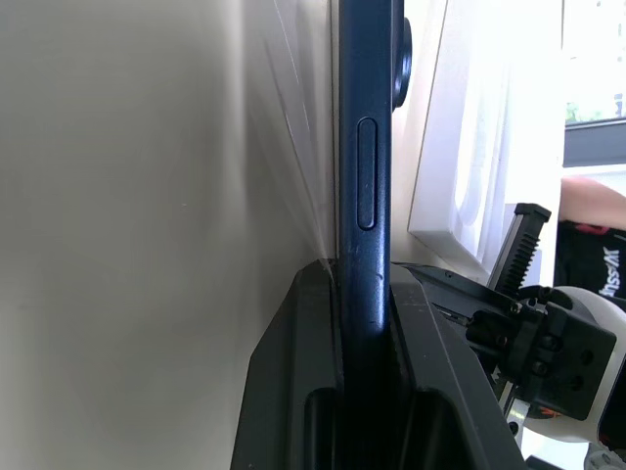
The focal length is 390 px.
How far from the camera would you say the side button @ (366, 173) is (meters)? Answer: 0.067
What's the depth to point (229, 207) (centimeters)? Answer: 10.3
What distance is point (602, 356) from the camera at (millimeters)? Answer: 134
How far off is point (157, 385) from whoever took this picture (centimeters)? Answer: 9.1
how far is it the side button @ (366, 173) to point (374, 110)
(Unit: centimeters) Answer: 1.1
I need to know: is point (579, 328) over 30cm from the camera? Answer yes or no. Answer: no
